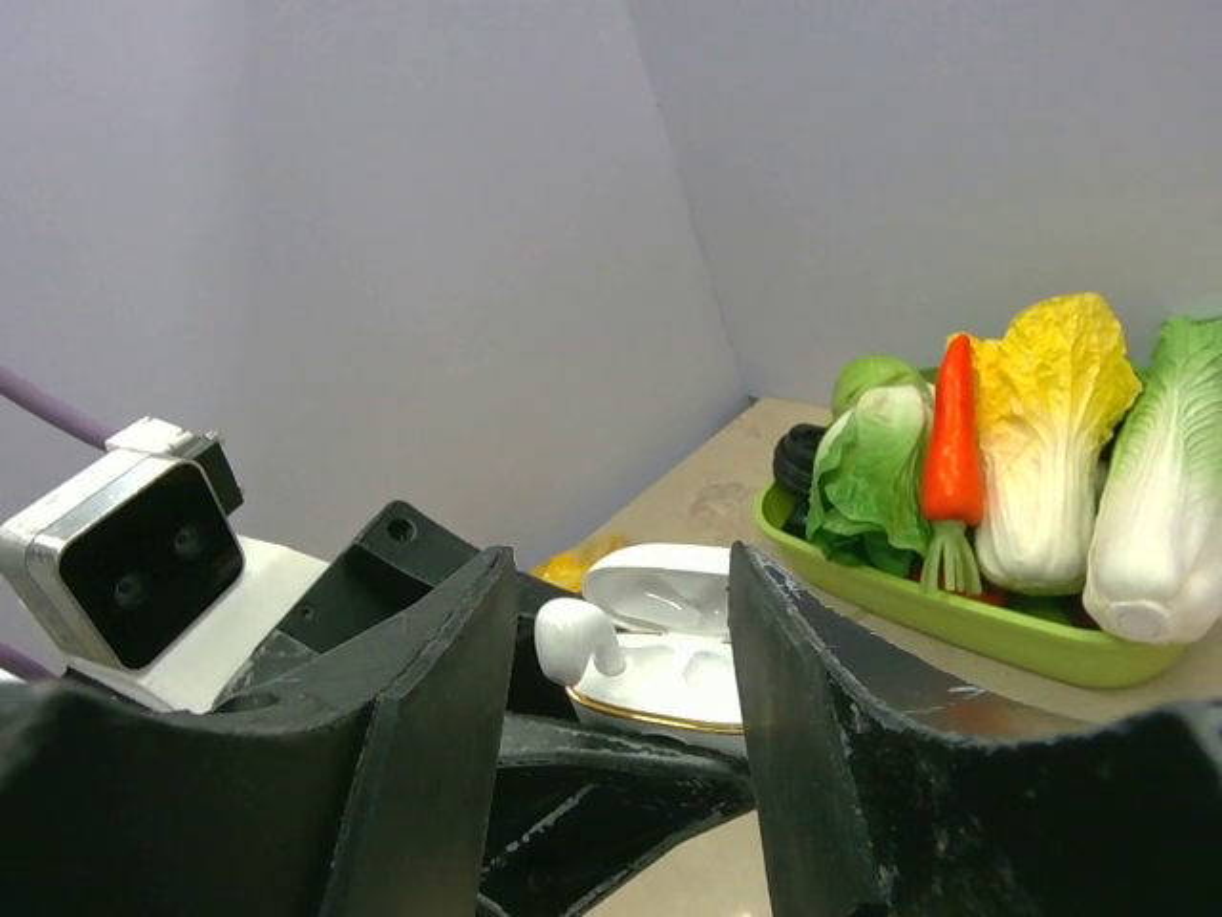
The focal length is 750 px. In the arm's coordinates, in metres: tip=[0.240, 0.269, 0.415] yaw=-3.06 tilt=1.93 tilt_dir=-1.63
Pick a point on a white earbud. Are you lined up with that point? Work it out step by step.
White earbud: pixel (575, 631)
Going straight down, the gripper lands at: (673, 677)
Offset right in the picture: about -0.016 m
Offset up in the picture: about 0.002 m
Picture right, in the arm's axes = (cos(yaw), sin(yaw)) = (cos(-3.06), sin(-3.06)) = (-0.997, -0.082)
Picture up, in the arm's axes = (-sin(yaw), cos(yaw)) = (0.082, -0.997)
Move = offset right * picture right + offset up * picture up = -0.016 * (-0.997, -0.082) + 0.002 * (0.082, -0.997) = (0.016, -0.001) m
Target = tip + move = (0.240, 0.269) + (0.016, -0.001) = (0.256, 0.268) m
Distance to move = sqrt(0.016^2 + (-0.001)^2) = 0.016 m
Lined up (within 0.02 m)? 0.016 < 0.02, so yes
